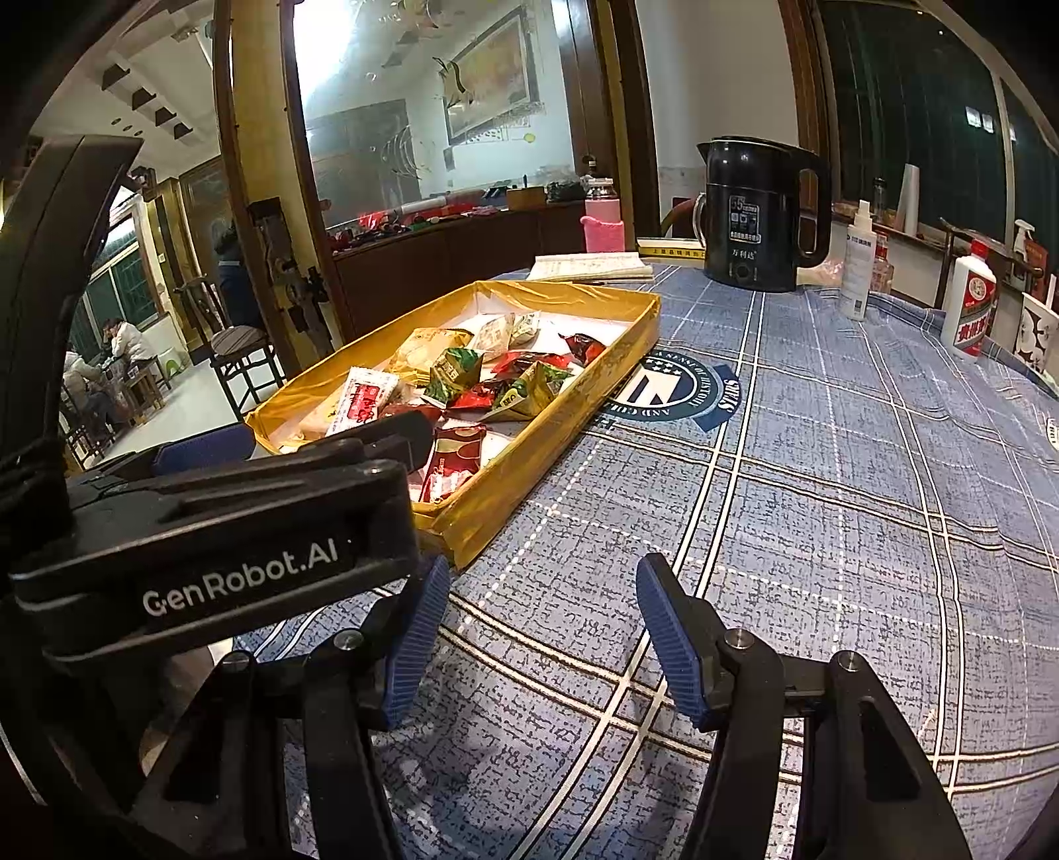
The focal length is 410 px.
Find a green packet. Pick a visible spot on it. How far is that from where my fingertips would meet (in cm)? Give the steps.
Where the fingertips would meet: pixel (543, 567), depth ≈ 12.9 cm
Green packet: pixel (535, 389), depth ≈ 26.6 cm
Ahead = object depth − fingertip depth = 26.6 − 12.9 = 13.7 cm
Right of the fingertips ≈ -0.4 cm
Down from the fingertips ≈ -7.9 cm
Distance = √(ahead² + right² + down²) = √(13.7² + (-0.4)² + (-7.9)²) = 15.8 cm
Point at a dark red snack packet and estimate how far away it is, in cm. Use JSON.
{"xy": [513, 359], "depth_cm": 33.0}
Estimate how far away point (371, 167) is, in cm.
110.7
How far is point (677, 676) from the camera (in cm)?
7.2
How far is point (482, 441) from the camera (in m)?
0.255
